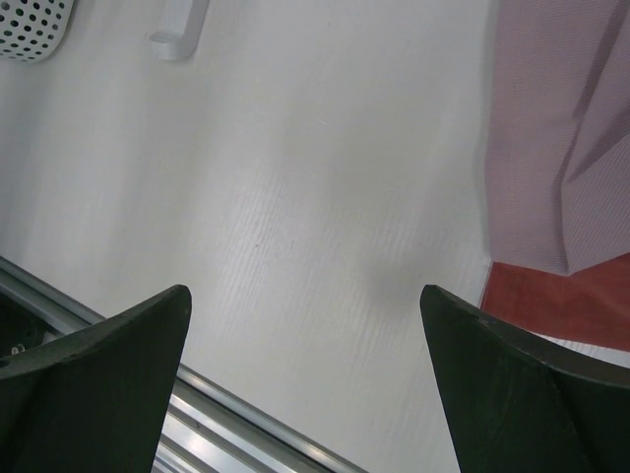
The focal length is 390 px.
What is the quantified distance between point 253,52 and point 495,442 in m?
0.330

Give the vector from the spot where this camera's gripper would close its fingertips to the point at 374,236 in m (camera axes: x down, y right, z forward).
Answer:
(-0.023, 0.048, 0.139)

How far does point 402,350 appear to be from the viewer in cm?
27.9

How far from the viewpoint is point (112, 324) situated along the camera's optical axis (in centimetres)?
10.0

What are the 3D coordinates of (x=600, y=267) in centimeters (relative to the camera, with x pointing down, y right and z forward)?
(1.6, 16.7, 22.2)

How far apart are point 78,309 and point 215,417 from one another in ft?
0.623

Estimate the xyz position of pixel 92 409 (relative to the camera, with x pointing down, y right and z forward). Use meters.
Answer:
(0.037, -0.048, 0.082)

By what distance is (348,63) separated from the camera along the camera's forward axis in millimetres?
297

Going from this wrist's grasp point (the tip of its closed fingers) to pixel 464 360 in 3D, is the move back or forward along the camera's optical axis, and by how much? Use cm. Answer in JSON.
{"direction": "back", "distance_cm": 4.0}

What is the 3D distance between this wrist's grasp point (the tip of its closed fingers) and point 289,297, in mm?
165

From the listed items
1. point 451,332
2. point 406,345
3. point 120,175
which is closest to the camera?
point 451,332

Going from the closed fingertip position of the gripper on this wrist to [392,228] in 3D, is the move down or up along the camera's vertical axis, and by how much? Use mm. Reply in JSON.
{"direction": "up", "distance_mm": 29}

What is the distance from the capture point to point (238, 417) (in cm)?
32.7

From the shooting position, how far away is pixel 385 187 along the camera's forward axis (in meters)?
0.286

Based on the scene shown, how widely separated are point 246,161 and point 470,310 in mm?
253

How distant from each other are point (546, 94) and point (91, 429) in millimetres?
267

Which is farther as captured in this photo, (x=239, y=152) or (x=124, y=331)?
(x=239, y=152)

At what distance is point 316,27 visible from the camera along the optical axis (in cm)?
30.8

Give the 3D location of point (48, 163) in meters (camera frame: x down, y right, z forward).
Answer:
(-0.084, -0.290, 0.415)

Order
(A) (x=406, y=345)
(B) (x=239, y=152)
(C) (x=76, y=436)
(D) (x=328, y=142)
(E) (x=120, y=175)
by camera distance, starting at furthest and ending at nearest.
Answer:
1. (E) (x=120, y=175)
2. (B) (x=239, y=152)
3. (D) (x=328, y=142)
4. (A) (x=406, y=345)
5. (C) (x=76, y=436)

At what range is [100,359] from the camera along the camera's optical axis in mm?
85

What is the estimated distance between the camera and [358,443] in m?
0.289

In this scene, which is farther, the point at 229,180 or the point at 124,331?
the point at 229,180

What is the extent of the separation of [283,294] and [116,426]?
0.222 meters

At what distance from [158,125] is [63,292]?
206 millimetres

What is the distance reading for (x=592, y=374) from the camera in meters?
0.068
